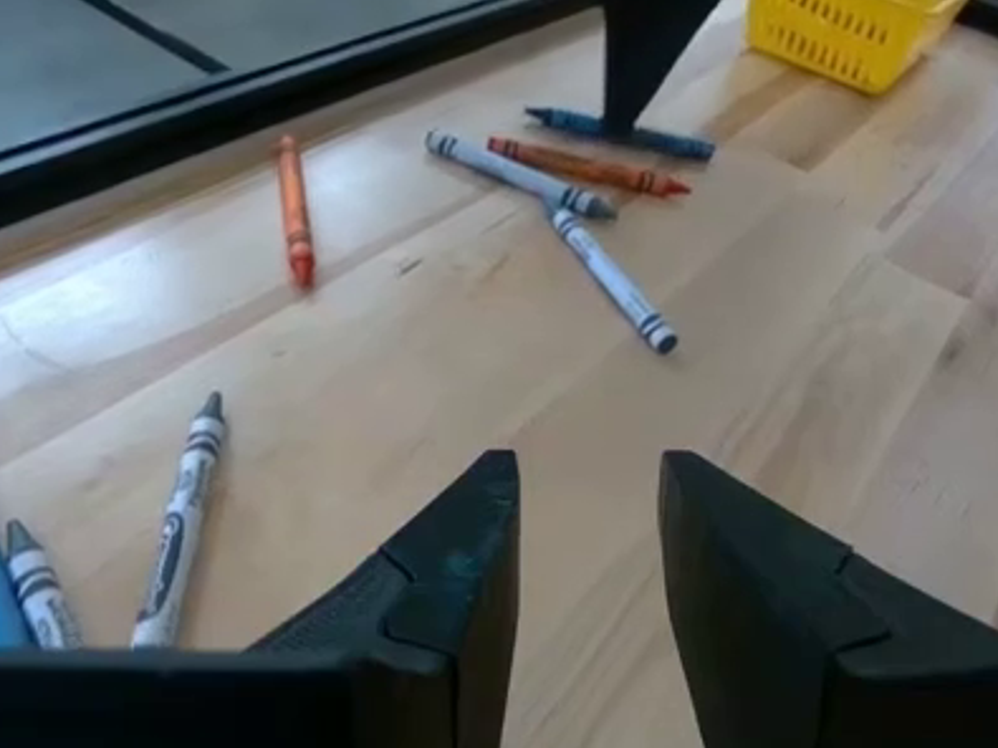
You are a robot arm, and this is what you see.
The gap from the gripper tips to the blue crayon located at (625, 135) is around 30 cm.
